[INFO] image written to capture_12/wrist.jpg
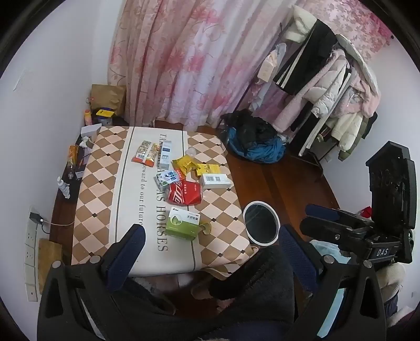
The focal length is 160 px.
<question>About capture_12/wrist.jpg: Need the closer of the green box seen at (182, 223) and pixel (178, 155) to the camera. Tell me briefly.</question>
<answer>The green box seen at (182, 223), I think.</answer>
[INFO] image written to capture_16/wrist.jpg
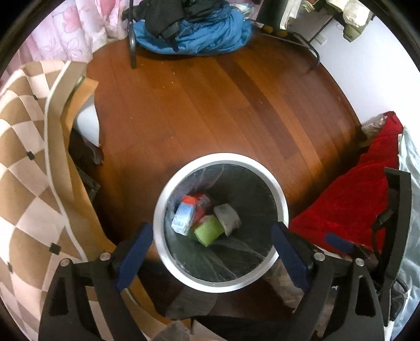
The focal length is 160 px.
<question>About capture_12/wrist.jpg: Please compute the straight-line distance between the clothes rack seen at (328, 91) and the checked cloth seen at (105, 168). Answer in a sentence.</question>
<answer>I'd say 1343 mm.</answer>
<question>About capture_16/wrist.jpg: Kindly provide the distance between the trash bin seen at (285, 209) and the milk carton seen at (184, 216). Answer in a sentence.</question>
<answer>The distance is about 234 mm.</answer>
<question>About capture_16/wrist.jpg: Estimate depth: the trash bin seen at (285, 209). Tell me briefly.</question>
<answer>Looks like 285 mm.</answer>
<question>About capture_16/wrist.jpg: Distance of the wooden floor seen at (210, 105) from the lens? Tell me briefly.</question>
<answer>Around 599 mm.</answer>
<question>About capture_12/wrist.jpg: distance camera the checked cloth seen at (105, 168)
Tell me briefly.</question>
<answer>About 466 mm.</answer>
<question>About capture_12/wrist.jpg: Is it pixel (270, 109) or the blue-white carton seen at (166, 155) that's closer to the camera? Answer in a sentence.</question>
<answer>The blue-white carton seen at (166, 155) is closer to the camera.</answer>
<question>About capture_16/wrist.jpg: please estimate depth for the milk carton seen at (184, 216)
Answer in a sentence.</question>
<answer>It's 384 mm away.</answer>
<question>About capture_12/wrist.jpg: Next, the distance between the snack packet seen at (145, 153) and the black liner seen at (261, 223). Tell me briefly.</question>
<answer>About 738 mm.</answer>
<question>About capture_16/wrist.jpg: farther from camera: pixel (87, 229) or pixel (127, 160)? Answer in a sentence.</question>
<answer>Pixel (127, 160) sits farther back.</answer>
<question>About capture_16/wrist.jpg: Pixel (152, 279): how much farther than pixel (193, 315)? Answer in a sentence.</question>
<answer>Pixel (152, 279) is farther by 73 mm.</answer>
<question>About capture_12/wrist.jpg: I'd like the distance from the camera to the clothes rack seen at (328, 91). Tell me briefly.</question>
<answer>Looks like 776 mm.</answer>
